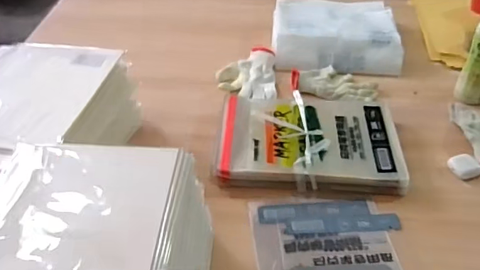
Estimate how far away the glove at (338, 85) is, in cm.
102.9
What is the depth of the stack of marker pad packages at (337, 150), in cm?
87.6
